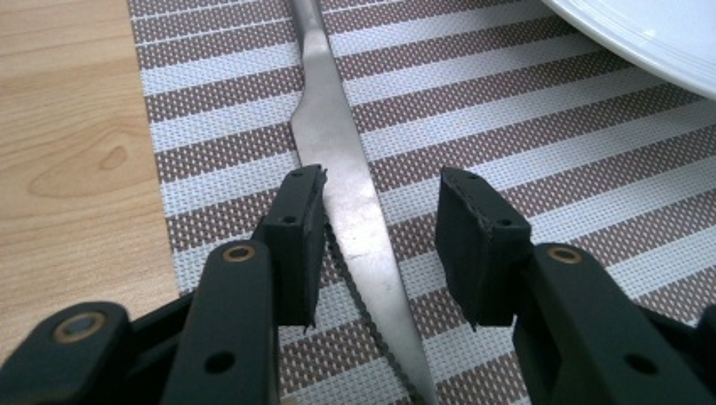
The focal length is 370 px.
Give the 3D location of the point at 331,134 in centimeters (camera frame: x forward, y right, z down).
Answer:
(12.2, -0.9, -2.3)

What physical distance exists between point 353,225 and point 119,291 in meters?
0.067

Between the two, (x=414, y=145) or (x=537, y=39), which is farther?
(x=537, y=39)

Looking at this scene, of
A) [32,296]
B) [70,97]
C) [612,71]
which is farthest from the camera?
[612,71]

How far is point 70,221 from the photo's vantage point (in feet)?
0.345

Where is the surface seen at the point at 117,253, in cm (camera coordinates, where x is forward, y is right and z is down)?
(10.3, -6.8, 1.5)

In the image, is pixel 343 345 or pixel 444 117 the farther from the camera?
pixel 444 117

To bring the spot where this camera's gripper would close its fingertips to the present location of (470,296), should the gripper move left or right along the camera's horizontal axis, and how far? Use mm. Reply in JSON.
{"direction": "right", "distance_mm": 20}

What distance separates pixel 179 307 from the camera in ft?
0.221

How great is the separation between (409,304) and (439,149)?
54mm

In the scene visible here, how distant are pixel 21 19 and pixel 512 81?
0.596 feet

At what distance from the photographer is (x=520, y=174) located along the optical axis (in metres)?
0.126

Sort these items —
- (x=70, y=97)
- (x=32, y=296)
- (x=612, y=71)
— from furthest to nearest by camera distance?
(x=612, y=71), (x=70, y=97), (x=32, y=296)

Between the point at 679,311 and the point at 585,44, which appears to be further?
the point at 585,44

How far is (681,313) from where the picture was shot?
113mm

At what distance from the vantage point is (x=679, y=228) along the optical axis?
0.407 ft

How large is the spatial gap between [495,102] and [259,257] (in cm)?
10.9

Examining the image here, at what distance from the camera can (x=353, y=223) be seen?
11.0cm

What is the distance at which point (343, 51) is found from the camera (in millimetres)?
139

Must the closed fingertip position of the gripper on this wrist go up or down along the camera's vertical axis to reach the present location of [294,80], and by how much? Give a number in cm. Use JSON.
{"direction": "up", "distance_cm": 4.0}

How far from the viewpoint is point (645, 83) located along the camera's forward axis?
0.148m

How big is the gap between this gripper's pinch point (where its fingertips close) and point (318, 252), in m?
0.028

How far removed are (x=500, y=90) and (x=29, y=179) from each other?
0.160m

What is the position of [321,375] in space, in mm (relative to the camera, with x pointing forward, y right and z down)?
(96, -10, 46)

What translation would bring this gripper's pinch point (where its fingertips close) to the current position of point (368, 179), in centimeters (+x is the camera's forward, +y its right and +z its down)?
(0.8, -0.1, -0.3)

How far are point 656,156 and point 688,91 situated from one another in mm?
40

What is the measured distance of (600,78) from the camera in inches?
5.78
